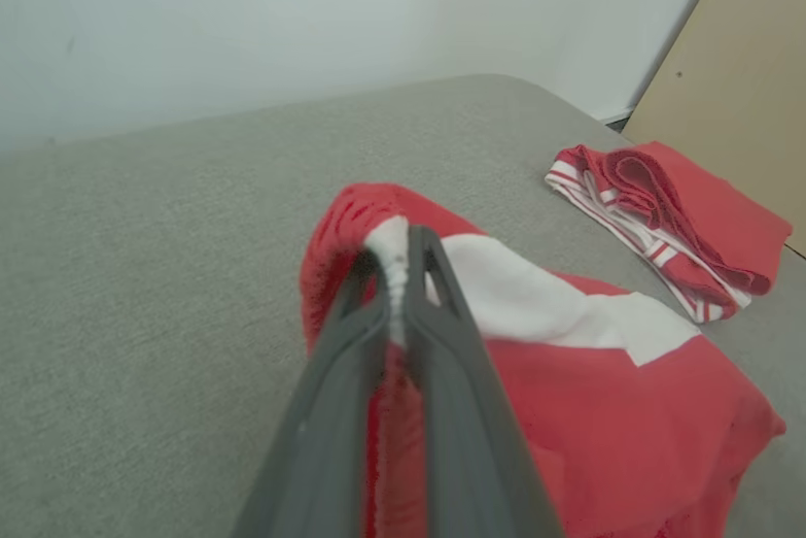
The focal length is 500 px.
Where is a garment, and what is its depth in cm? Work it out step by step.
Pixel: (703, 232)
Opposite edges: (613, 151), (763, 293)
Size in the image = sqrt((763 - 613)^2 + (293 - 151)^2) = 207 px
Real size: about 14.4 cm
Distance from the camera = focal length * real size / size in the image = 500 * 14.4 / 207 = 34.8 cm
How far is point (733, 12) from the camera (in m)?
1.014
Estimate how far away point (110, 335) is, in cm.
21.4
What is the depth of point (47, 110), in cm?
42.9
